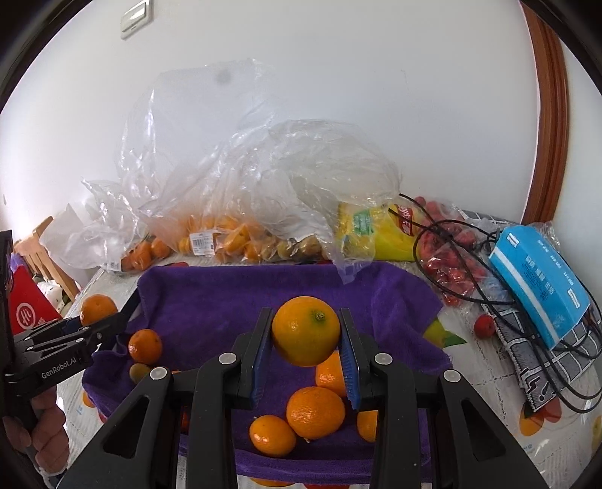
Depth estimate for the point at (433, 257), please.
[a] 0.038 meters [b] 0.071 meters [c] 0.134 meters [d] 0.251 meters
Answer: d
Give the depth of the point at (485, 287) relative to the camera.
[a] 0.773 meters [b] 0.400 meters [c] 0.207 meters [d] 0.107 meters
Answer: c
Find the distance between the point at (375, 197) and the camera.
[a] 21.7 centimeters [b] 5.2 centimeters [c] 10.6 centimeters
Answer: a
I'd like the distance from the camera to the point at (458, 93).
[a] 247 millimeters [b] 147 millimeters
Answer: a
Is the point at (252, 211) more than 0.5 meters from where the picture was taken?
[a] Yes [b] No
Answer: b
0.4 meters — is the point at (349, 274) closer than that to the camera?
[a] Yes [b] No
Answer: a
